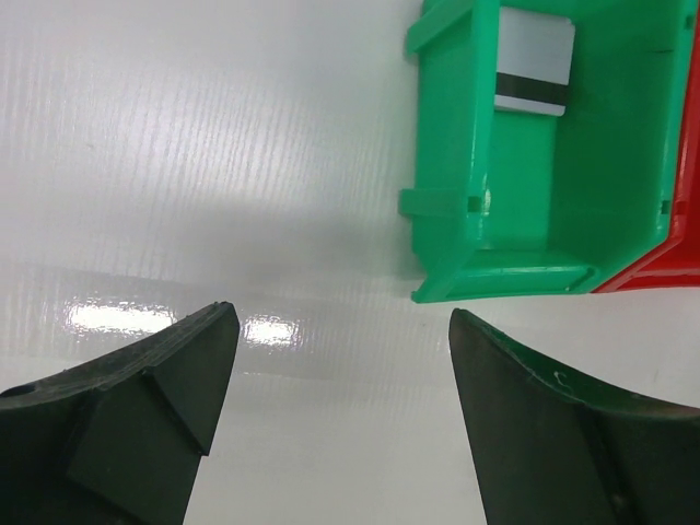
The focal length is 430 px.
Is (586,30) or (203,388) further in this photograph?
(586,30)

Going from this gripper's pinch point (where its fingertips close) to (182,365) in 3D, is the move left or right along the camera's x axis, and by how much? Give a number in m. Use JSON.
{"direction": "left", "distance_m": 0.037}

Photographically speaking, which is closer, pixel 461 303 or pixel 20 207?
pixel 20 207

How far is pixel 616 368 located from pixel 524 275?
6.29 inches

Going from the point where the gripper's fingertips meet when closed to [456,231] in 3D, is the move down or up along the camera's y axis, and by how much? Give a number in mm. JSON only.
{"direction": "up", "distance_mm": 33}

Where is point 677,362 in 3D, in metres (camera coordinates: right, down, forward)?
(0.269, 0.080, 0.352)

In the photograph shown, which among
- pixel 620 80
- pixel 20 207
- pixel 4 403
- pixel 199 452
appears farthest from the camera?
pixel 620 80

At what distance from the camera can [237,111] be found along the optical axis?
0.23 m

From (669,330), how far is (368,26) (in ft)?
1.08

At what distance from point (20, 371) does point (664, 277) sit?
39.4cm

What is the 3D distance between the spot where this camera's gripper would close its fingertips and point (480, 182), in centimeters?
8.7

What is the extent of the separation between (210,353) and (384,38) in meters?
0.21

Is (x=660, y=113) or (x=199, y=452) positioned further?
(x=660, y=113)

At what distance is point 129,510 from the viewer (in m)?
0.08

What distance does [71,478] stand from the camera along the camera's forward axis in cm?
6.5

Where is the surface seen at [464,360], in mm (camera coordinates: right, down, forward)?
(33, 28, 128)

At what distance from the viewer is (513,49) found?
9.82 inches

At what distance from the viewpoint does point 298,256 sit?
0.25 m

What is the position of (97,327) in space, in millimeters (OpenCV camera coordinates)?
(-136, 32, 225)

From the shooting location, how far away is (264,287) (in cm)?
24.6

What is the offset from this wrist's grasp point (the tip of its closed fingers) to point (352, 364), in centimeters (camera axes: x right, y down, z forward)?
(0.3, 4.5, 12.0)

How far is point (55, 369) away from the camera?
22.2 cm

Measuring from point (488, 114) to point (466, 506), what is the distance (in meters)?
0.28

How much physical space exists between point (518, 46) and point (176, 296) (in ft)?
0.80

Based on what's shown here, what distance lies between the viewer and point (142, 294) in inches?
9.01

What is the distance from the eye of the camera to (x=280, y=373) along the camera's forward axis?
0.26 meters

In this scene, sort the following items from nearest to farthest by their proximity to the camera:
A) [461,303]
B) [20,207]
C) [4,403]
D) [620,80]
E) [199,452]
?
[4,403], [199,452], [20,207], [620,80], [461,303]
